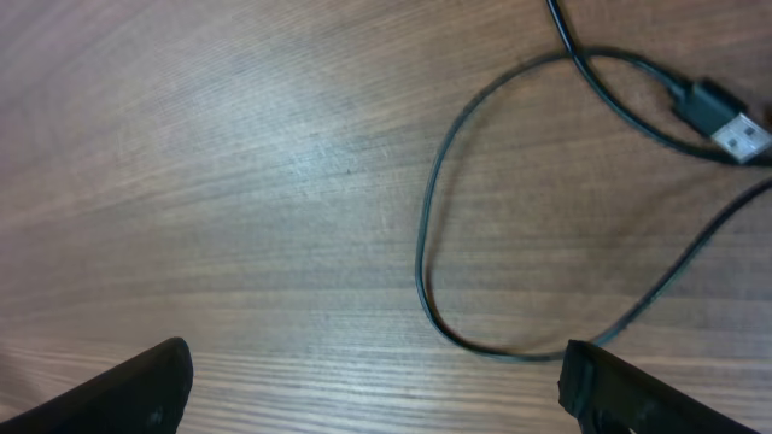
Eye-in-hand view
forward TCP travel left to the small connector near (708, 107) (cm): 6.5
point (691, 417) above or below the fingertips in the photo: below
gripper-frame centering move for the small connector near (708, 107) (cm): right by 11.1 / up by 5.0
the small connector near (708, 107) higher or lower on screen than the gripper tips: higher
